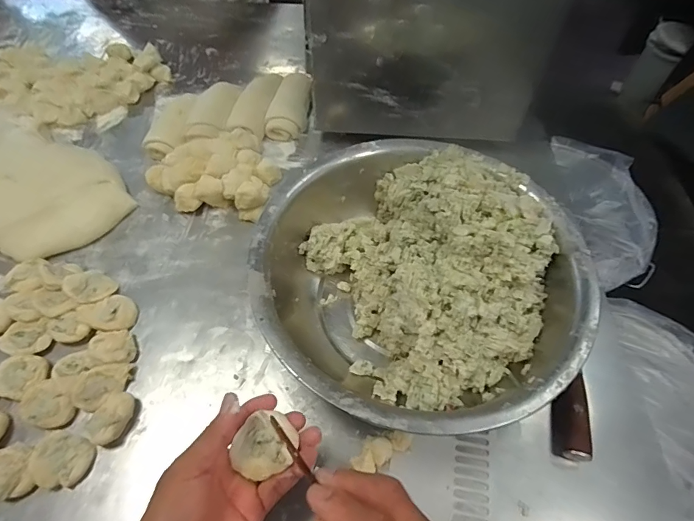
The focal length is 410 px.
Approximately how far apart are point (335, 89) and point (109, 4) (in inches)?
31.83

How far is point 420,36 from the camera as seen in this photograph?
598mm

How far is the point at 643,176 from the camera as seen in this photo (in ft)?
7.139

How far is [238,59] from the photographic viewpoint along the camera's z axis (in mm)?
930

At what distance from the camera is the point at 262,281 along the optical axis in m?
0.465

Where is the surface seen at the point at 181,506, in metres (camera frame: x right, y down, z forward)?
(-0.120, 0.179, 0.300)

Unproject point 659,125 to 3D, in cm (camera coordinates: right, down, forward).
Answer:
(157.0, -67.7, 207.4)

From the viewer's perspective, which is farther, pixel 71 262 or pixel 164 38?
pixel 164 38

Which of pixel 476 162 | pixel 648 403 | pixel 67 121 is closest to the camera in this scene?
pixel 476 162

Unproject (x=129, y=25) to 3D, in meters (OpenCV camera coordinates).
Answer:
(-0.532, -0.574, 1.010)

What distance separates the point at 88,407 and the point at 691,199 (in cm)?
250.4

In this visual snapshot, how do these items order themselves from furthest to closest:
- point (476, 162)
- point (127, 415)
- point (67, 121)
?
point (67, 121) → point (476, 162) → point (127, 415)

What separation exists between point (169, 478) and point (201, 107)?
2.083 feet

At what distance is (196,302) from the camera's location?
0.573 metres

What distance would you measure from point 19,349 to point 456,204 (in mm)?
571

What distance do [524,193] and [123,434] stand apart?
0.576 meters

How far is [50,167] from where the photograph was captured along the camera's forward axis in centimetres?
63.1

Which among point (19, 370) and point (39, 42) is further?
point (39, 42)

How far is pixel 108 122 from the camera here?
785 millimetres

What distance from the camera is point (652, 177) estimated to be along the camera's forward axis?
83.70 inches

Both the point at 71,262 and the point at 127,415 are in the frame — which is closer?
the point at 127,415

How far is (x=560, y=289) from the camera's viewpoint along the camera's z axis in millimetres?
497

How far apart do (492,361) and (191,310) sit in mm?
397
